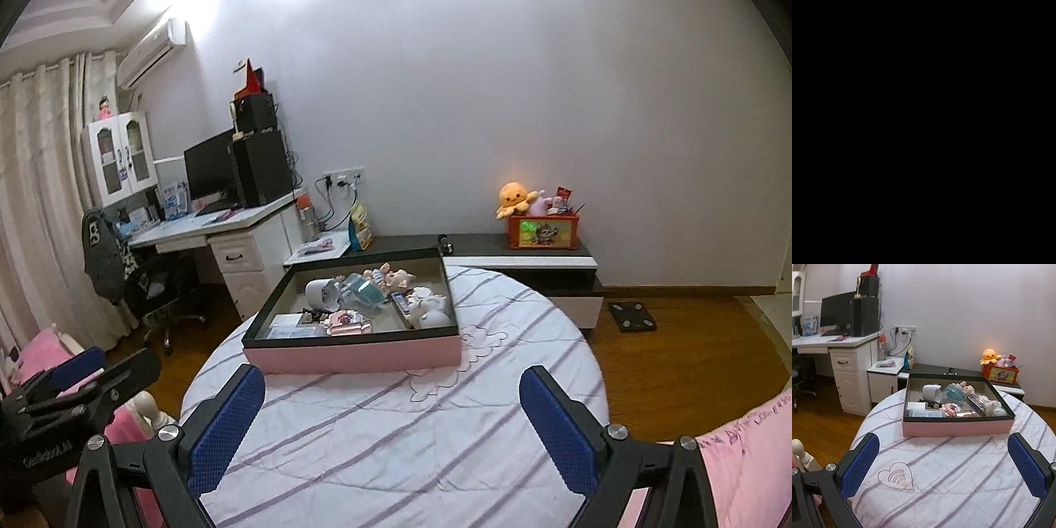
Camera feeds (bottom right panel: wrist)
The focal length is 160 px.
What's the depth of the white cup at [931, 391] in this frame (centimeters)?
Approximately 44.8 centimeters.
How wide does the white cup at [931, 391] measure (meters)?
Probably around 0.059 meters.
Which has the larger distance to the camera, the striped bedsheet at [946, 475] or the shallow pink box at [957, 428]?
the shallow pink box
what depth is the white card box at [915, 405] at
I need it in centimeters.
The white card box at [915, 405] sits about 40.5 centimeters away.
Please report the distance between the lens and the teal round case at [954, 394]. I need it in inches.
Somewhere near 17.5 inches.
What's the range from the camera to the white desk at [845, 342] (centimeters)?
101.4 centimeters or so.
